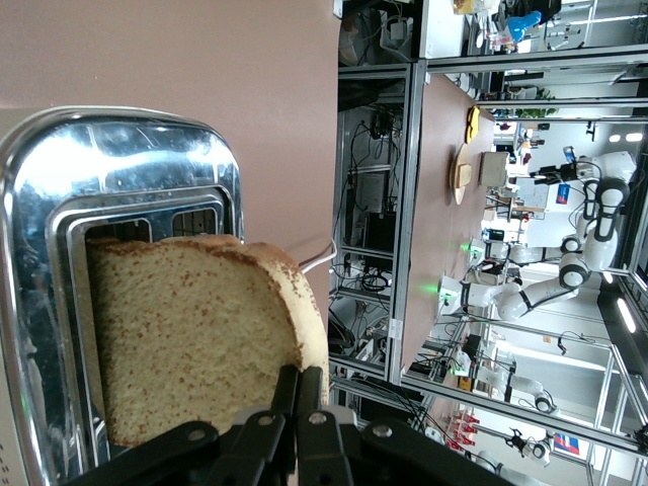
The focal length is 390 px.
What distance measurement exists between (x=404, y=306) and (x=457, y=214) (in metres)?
0.919

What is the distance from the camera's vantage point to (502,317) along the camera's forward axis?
6.130ft

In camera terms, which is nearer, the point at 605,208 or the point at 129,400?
the point at 129,400

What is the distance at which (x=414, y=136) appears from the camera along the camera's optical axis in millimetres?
1328

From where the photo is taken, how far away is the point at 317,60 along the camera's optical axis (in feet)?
2.240

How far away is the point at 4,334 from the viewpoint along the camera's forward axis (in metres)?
0.167

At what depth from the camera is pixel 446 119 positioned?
5.370 ft

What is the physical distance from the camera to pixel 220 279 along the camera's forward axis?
164 millimetres

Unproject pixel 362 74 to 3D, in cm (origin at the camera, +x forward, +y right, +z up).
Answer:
(140.6, 13.1, 61.3)

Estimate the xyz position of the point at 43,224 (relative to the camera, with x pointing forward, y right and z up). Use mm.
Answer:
(168, -123, 9)

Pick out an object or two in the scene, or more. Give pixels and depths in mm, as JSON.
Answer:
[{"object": "bread", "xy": [192, 335], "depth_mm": 175}]

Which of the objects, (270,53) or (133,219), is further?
(270,53)

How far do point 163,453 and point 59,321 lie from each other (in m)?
0.115

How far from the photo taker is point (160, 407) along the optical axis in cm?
19.0

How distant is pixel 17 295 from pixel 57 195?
0.148 ft

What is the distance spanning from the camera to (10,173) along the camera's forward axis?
15.6 centimetres

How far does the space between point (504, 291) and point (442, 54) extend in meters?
1.107

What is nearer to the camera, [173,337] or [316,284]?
[173,337]
